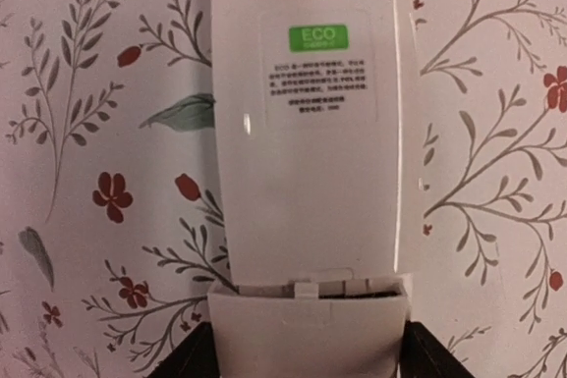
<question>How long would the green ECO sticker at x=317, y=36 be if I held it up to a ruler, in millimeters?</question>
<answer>15 mm</answer>
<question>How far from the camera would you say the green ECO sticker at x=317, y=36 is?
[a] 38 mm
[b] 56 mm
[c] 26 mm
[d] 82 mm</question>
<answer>d</answer>
